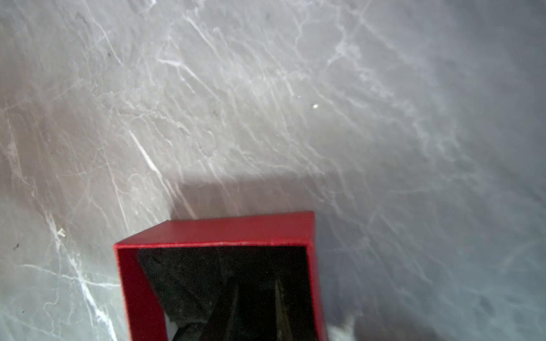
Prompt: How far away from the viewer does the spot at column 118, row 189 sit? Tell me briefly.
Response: Close to 12.1cm.

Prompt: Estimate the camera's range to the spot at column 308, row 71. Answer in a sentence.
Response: The spot at column 308, row 71 sits about 9.2cm away.

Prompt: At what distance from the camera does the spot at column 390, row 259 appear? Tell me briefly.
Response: About 9.2cm.

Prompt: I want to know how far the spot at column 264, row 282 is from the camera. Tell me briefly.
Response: Depth: 10.0cm.

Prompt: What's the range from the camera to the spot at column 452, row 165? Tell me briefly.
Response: 8.5cm from the camera.

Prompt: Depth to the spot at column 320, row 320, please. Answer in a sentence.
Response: It's roughly 7.6cm from the lens.

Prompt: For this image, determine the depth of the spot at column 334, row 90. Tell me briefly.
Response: 9.1cm from the camera.

